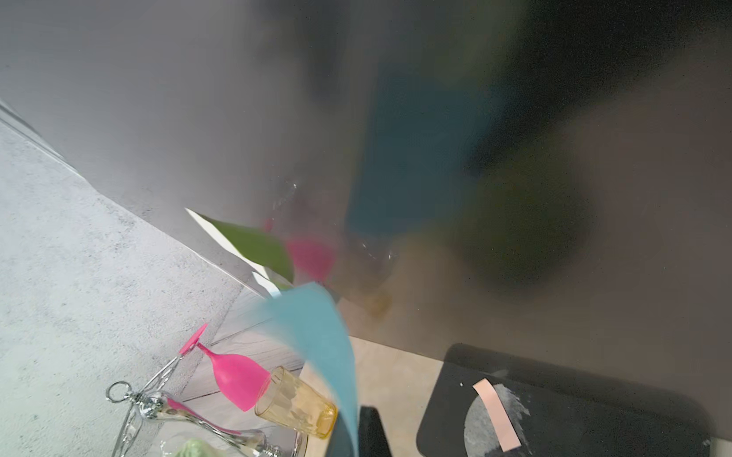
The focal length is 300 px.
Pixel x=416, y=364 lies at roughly 0.455 m from the camera.
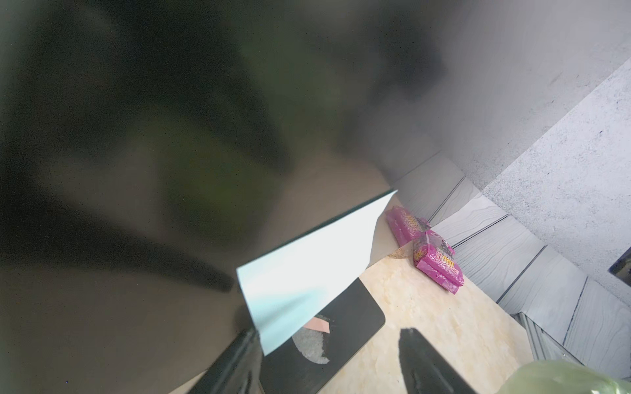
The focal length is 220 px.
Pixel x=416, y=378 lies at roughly 0.073 m from the camera.
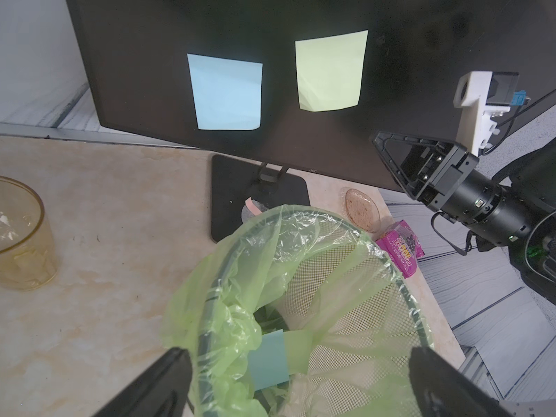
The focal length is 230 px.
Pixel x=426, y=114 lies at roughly 0.332 m from the camera.
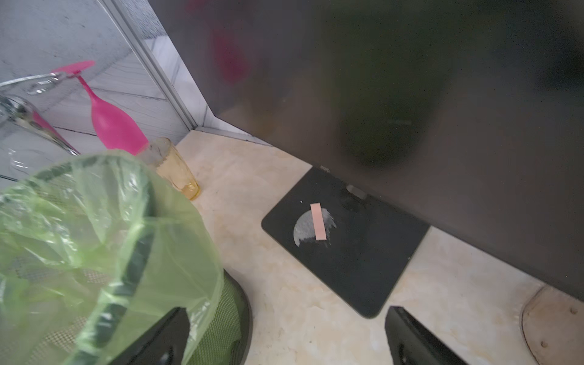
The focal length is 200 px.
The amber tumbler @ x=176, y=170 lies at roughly 0.445 m from the camera.
